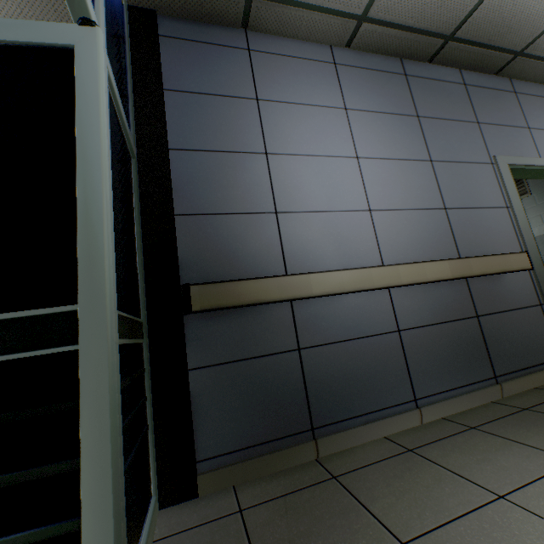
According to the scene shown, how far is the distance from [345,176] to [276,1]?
1468 mm

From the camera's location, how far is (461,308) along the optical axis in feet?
7.43

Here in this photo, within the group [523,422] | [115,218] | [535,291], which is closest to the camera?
[115,218]

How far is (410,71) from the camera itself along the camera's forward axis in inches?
110

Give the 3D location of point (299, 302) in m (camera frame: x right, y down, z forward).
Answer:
(0.19, 0.21, 1.88)

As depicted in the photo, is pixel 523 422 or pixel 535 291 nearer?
pixel 523 422

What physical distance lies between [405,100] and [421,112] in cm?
19

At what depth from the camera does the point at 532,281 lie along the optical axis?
257 centimetres

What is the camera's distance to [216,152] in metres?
1.97

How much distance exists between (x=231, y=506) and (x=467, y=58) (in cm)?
443

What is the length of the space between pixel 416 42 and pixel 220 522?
4.01 meters

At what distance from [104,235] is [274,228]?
1252 millimetres

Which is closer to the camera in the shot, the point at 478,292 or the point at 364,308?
the point at 364,308

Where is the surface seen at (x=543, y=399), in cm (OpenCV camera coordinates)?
(198, 93, 199)

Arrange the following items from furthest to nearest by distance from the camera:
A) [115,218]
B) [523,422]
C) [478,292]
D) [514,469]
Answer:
1. [478,292]
2. [523,422]
3. [514,469]
4. [115,218]

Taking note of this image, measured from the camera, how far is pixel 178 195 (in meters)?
1.82

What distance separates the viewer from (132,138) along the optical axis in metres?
1.64

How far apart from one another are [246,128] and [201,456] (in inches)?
86.8

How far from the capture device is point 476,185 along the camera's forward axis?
8.75ft

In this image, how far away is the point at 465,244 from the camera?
2.44m

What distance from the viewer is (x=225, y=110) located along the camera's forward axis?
81.5 inches

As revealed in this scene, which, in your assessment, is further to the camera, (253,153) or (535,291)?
(535,291)

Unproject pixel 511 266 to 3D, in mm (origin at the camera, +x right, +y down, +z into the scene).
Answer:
(2161, -50, 2457)
